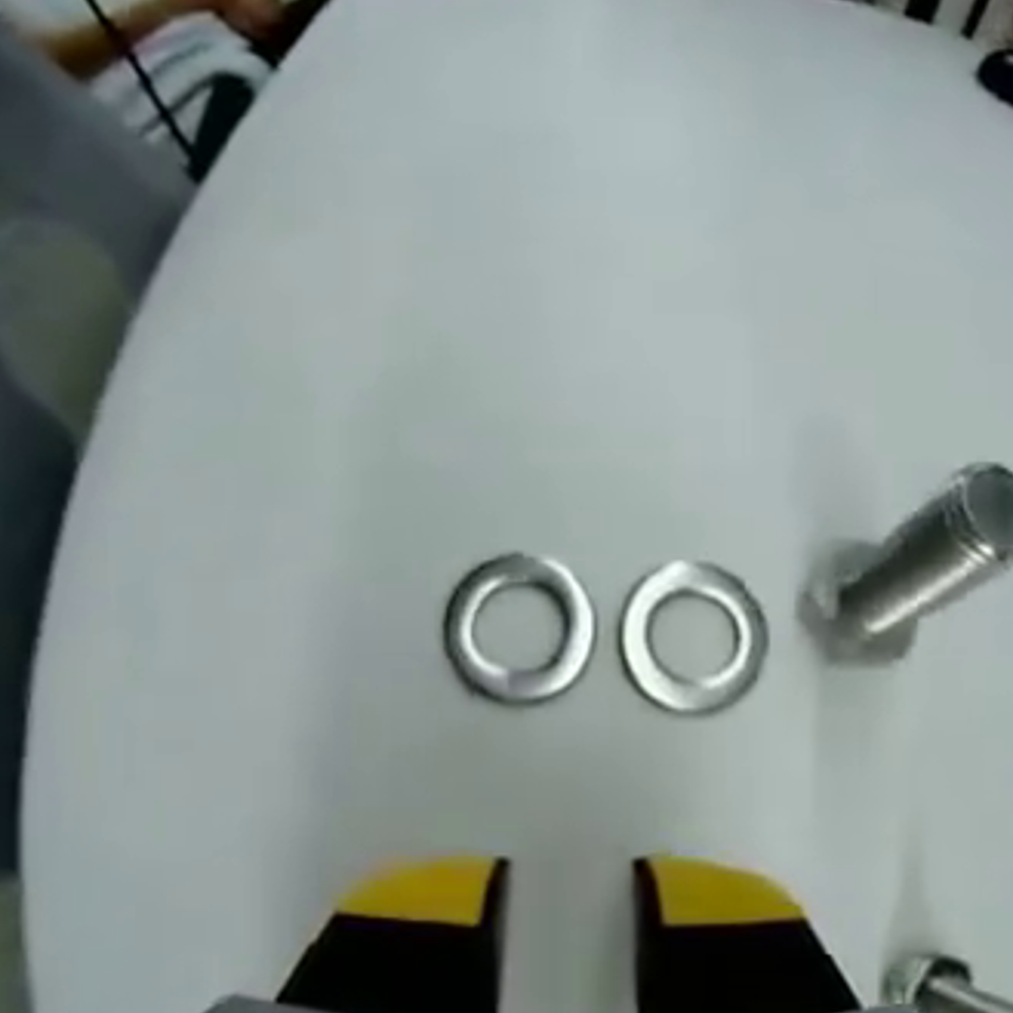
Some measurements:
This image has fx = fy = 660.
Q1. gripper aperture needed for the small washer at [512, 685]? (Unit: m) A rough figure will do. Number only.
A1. 0.04

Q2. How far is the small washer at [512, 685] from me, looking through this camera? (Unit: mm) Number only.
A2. 148

